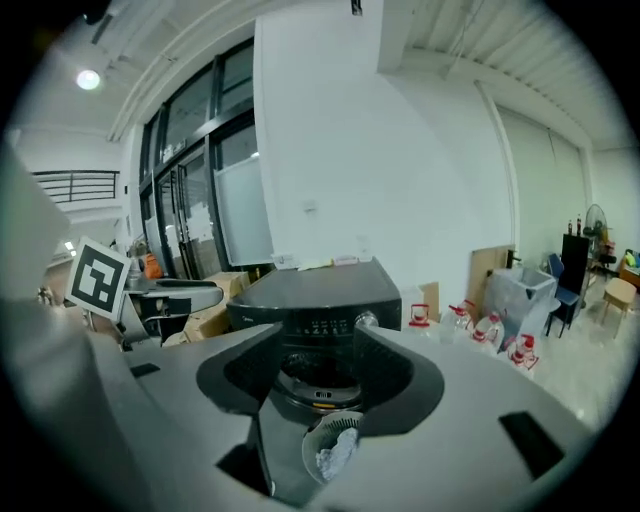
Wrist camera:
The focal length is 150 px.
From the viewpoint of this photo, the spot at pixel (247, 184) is 61.8 in away.
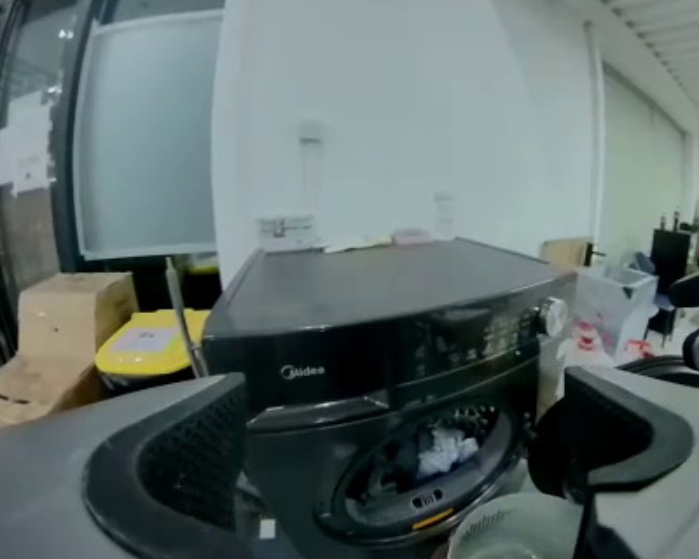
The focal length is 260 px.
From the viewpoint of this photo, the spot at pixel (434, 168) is 42.4 in away.
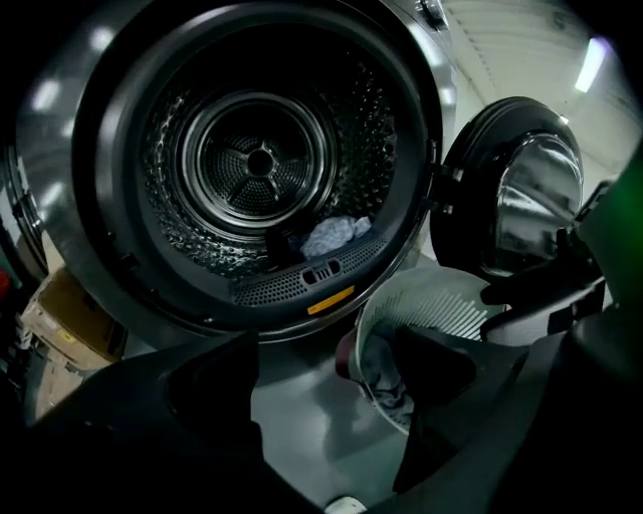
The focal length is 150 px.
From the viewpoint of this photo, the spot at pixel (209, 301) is 6.2 in away.
